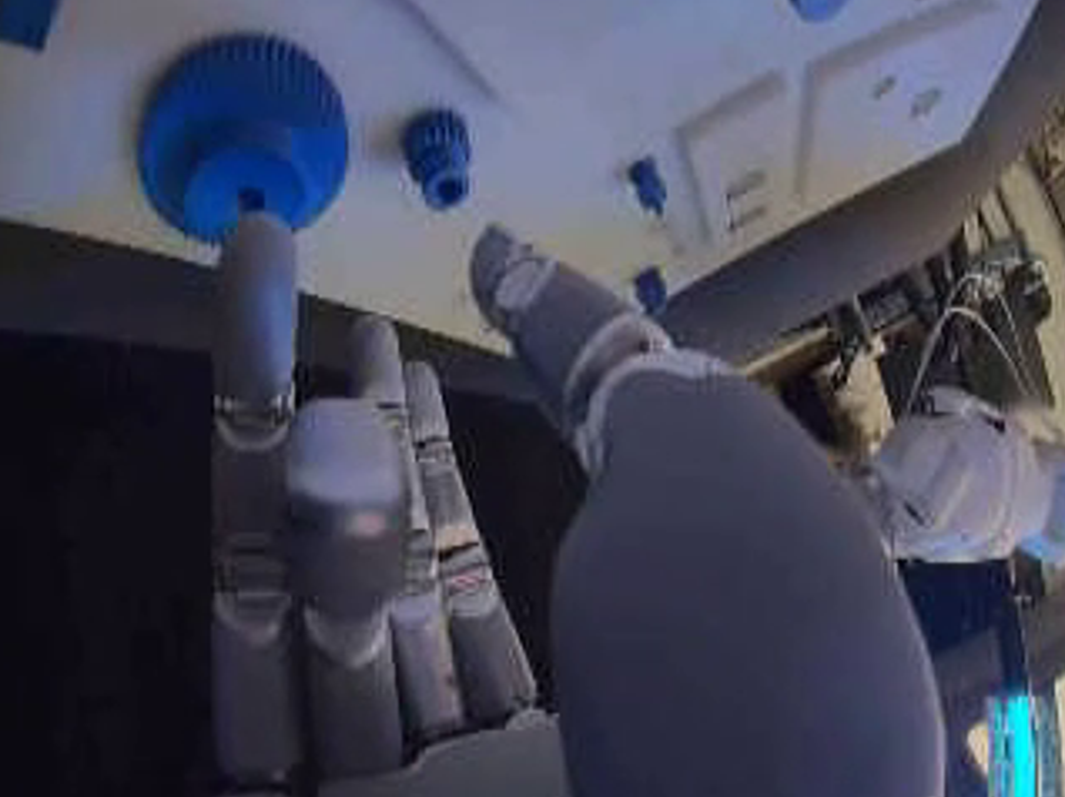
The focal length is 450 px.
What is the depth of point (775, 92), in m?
0.157
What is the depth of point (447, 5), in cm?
9.4
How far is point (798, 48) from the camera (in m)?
0.141
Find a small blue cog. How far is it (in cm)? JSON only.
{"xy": [440, 155], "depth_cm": 13.0}
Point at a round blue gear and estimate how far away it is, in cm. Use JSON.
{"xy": [249, 135], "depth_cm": 9.0}
